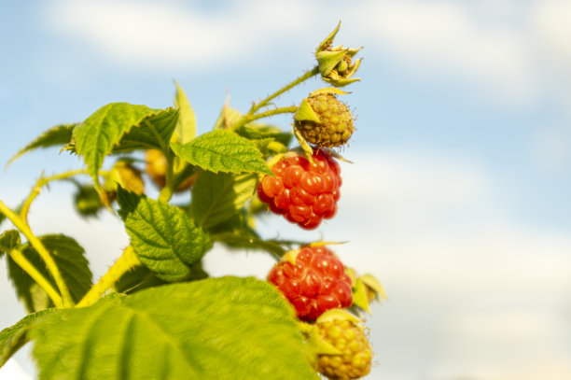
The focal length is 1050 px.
Q1. In this picture, how far from the camera is the red raspberry at pixel (313, 281)? Tell me briefly.
A1. Looks like 23.5 centimetres.

Q2. Report the depth value at the unripe green raspberry at pixel (327, 121). Tell me briefly.
A2. The depth is 23.0 centimetres.

Q3. What's the additional depth of point (248, 180) compared with point (111, 125)? Tell me briefly.
A3. Just about 4.6 centimetres.

Q4. What's the distance to the thorny stem at pixel (274, 96) from the camera position? Tell me briefly.
A4. Looks like 23.8 centimetres.

Q5. How far away does the green leaf at pixel (222, 153) sit from the point where this was shot? Tell me briefly.
A5. It's 21.8 centimetres away.

Q6. I want to know how far point (148, 136) is from the camera. Tell me briefly.
A6. Depth: 22.9 centimetres.

Q7. depth of point (158, 163)
Tell me briefly.
A7. That's 28.2 centimetres.

